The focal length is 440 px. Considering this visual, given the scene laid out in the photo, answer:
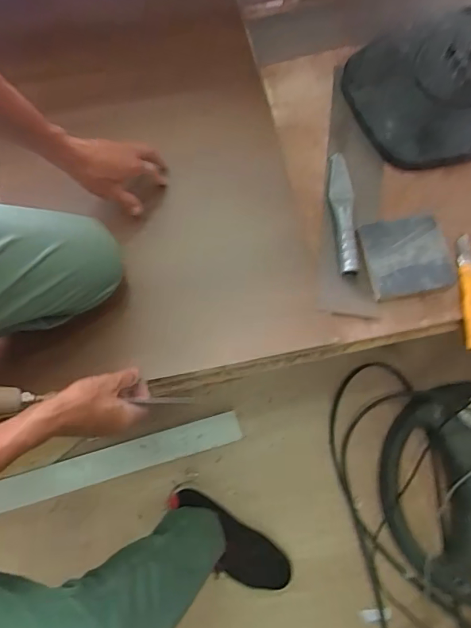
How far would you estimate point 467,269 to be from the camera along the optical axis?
63.5cm

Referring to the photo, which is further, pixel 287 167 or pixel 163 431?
pixel 163 431

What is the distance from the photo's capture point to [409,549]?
825 millimetres

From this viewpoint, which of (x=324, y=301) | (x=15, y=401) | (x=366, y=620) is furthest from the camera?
(x=366, y=620)

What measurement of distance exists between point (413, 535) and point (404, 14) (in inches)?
37.95

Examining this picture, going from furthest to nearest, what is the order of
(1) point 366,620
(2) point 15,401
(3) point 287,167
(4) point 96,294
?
(1) point 366,620, (3) point 287,167, (4) point 96,294, (2) point 15,401

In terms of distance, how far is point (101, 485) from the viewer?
0.87 meters

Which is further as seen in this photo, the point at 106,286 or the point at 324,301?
the point at 324,301

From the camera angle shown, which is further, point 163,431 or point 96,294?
point 163,431

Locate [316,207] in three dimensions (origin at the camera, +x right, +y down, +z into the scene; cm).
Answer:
(12.5, -16.4, 67.8)

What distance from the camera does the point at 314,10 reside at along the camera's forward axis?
813mm

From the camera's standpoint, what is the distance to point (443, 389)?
2.934 ft

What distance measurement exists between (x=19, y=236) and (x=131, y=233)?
21.3cm

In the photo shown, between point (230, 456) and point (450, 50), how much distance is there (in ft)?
2.64

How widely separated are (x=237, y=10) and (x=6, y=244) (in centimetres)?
61.8

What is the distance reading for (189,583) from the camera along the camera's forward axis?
22.23 inches

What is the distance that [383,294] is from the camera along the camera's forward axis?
61.9 centimetres

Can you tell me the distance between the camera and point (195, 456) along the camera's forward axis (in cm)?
88.4

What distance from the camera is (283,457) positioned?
88.1 cm

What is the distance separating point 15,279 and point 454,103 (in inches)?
26.88

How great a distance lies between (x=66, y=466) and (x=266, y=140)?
70.3 cm

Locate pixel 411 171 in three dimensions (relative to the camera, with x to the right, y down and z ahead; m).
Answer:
(0.280, -0.226, 0.702)

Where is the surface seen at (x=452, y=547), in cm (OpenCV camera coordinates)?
(39.8, 42.7, 80.7)
